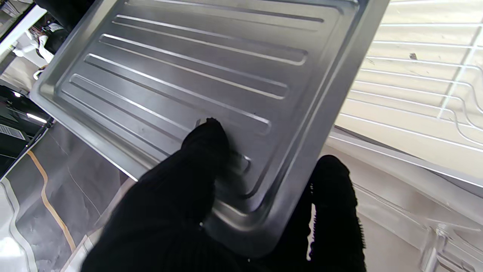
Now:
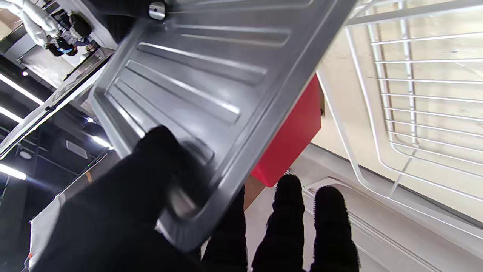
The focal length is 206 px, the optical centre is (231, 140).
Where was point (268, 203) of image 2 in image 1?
hidden
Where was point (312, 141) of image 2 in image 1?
hidden
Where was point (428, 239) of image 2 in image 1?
[347, 160]
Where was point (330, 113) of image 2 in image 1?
hidden
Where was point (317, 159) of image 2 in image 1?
hidden
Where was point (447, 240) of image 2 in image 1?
[360, 159]
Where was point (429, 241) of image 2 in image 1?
[348, 162]
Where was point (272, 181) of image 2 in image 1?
hidden
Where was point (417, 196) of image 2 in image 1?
[340, 128]
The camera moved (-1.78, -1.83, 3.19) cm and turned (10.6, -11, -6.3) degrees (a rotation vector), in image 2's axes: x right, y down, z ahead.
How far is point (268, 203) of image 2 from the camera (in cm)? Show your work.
Match in image 1: hidden, so can't triangulate
Depth: about 56.0 cm
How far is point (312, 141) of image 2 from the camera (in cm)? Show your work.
Match in image 1: hidden, so can't triangulate
Depth: about 57.3 cm
